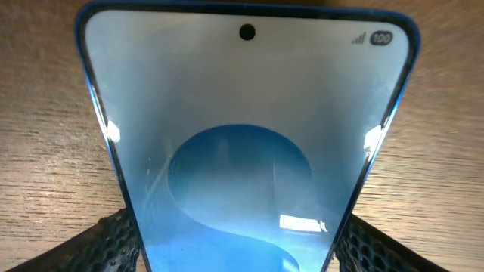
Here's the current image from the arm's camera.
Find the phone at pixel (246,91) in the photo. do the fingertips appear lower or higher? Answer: lower
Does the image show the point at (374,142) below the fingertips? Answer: no
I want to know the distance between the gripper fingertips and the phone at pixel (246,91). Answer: 2.1 in
